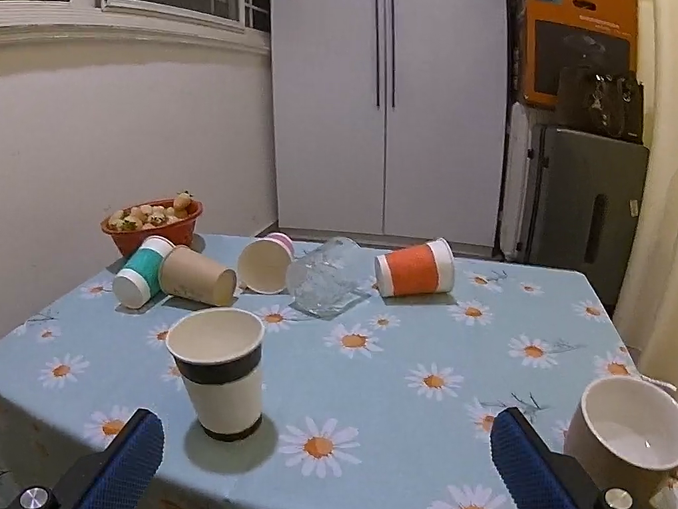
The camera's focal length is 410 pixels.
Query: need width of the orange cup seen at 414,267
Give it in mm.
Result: 63 millimetres.
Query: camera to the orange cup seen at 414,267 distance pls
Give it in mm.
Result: 497 millimetres.
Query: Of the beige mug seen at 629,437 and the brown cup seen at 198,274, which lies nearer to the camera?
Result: The beige mug.
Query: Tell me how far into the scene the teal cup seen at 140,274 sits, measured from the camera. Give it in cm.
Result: 49.6 centimetres.
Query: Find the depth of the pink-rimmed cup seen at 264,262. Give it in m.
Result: 0.531 metres.
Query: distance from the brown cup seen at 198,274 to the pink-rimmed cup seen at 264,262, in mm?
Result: 89 millimetres.
